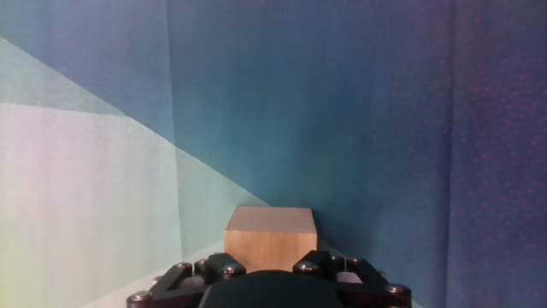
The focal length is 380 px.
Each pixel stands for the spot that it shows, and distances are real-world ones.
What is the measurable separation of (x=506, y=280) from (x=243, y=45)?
0.266 m

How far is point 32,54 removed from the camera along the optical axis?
0.929ft

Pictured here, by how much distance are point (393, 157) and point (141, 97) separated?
192mm

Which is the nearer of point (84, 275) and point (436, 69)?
point (436, 69)

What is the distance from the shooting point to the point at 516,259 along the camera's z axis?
29.4 cm

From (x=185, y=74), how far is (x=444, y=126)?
0.193 meters

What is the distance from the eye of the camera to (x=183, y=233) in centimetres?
29.6

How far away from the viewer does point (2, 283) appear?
0.303 meters

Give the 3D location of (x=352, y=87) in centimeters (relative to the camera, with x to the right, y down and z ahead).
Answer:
(5.6, -4.6, 28.2)

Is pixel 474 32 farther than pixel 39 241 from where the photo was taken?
No

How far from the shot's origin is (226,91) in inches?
11.16

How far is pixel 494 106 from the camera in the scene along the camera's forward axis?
28.2cm

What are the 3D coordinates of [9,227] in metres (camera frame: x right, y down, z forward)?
(-0.205, 0.059, 0.298)

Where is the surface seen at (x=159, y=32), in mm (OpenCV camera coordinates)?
(-84, -85, 280)

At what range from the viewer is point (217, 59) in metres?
0.281

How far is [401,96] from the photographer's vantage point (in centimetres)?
28.2

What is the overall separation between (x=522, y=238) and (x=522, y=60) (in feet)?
0.432

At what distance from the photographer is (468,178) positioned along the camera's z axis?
0.944 feet

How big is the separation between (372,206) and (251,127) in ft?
0.356
